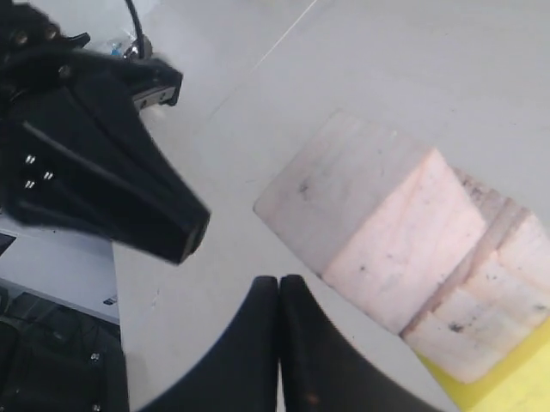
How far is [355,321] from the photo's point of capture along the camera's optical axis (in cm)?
35.5

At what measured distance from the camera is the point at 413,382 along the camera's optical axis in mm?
298

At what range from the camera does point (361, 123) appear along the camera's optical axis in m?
0.12

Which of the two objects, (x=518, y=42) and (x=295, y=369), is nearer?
(x=295, y=369)

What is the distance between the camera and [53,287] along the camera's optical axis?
1.33 meters

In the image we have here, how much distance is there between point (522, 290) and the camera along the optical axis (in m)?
0.13

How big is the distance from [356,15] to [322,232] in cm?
62.2

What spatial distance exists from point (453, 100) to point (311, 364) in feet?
1.33

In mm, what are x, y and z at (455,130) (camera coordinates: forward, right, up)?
(399, 170, 55)

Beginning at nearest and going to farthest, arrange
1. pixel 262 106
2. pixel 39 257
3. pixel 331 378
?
pixel 331 378 → pixel 262 106 → pixel 39 257

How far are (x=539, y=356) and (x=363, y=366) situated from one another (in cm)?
10.2

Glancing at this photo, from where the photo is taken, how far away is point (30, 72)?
0.565 feet

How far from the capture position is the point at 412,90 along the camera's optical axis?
0.47 metres

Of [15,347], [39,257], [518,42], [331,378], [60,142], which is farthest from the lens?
[39,257]

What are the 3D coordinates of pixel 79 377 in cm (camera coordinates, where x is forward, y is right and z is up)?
(48.0, -21.8, -21.1)

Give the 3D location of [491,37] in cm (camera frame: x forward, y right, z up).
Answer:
(43.6, 22.2, 15.5)

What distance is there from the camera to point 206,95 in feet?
2.89

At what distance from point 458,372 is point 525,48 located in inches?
14.52

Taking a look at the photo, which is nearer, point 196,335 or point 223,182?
point 196,335

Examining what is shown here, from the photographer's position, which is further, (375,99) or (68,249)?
(68,249)

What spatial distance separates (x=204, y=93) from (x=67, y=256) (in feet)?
2.53

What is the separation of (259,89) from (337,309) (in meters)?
0.46

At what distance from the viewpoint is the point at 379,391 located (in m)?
0.07
